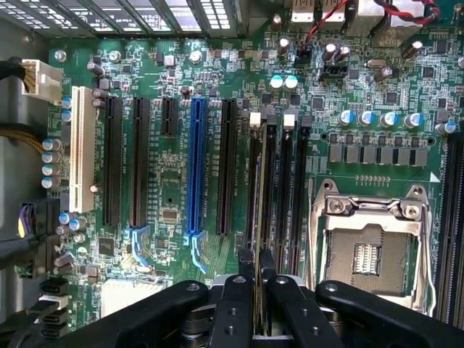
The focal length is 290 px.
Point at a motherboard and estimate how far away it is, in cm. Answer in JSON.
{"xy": [201, 150], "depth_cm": 18.6}
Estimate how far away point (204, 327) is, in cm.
9.9
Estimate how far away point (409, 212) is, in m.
0.177
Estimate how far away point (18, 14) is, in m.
0.172
